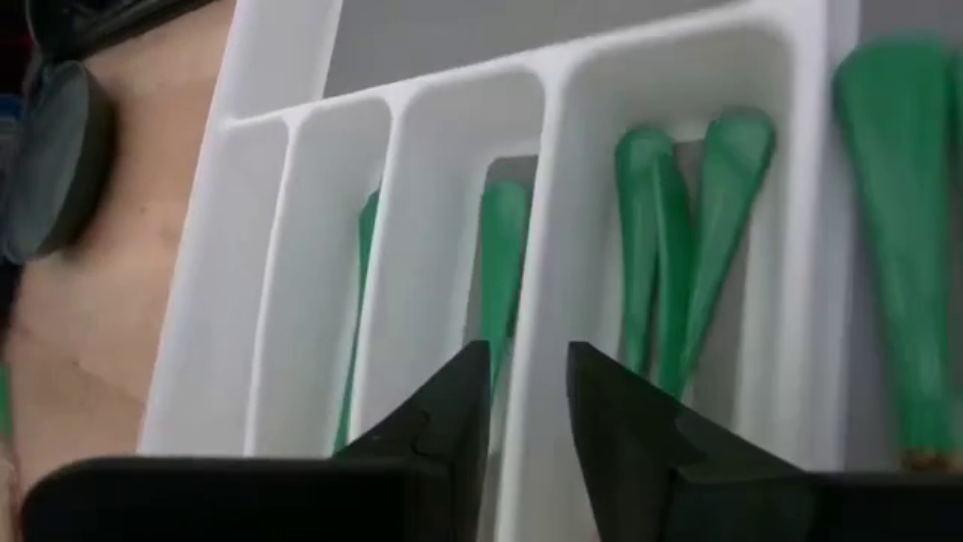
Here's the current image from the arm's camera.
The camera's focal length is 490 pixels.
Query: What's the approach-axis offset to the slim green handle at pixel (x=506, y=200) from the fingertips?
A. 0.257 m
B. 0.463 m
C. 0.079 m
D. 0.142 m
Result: C. 0.079 m
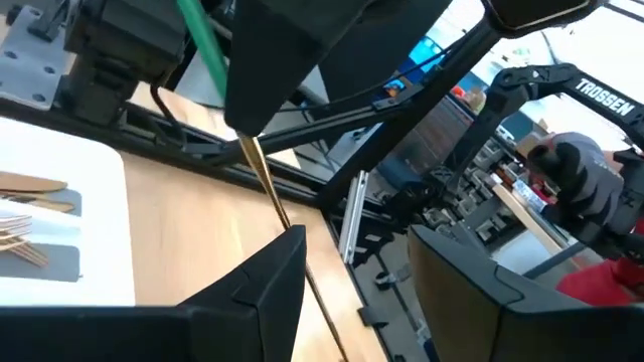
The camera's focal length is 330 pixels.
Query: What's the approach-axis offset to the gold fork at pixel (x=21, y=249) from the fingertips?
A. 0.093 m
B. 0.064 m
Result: A. 0.093 m
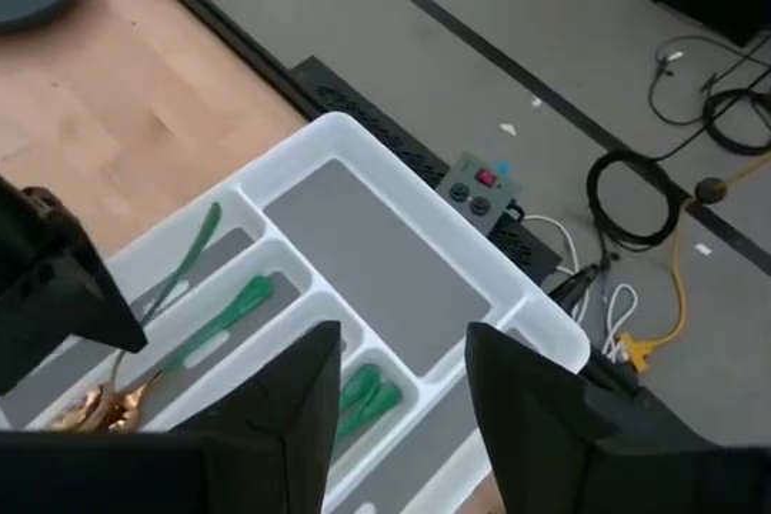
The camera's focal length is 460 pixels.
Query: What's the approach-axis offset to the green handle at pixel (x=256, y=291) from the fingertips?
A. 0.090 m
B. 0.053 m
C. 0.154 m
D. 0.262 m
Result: D. 0.262 m
